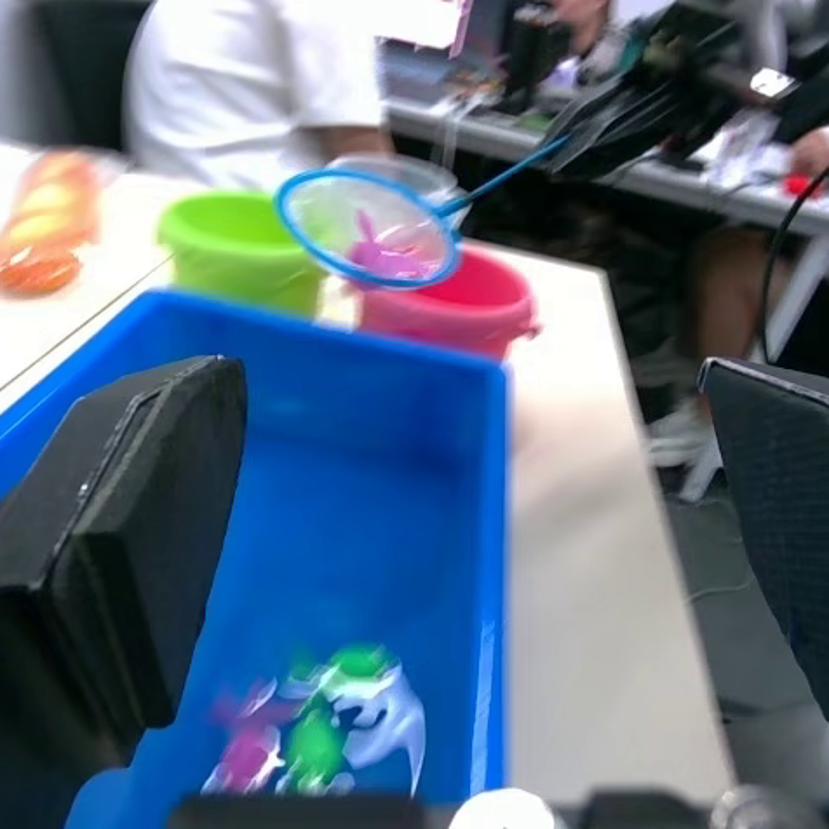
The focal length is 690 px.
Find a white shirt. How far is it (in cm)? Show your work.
Location: (232, 72)
Endpoints: (128, 92), (378, 92)
Size in pixels = 378 − 128 = 250 px
Physical size ≈ 34.2 cm
Distance = focal length × physical size ÷ size in pixels = 690 × 34.2 ÷ 250 = 94.4 cm
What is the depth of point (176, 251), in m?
0.380
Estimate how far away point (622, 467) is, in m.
0.445
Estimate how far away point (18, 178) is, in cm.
65.3
